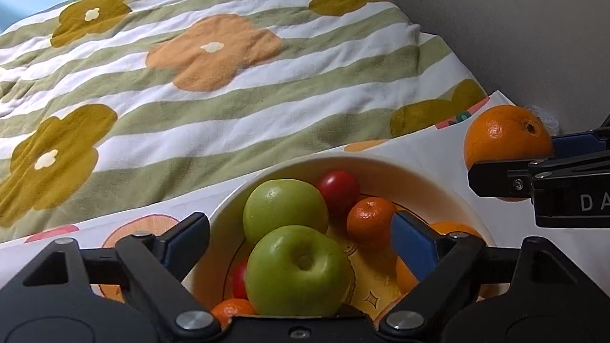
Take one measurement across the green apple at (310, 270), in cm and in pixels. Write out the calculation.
Real span ≈ 5.2 cm
Endpoints: (246, 270), (352, 270)
Span in the image = 352 - 246 = 106 px
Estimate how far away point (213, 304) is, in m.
0.199
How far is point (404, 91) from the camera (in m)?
0.629
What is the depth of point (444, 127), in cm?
32.8
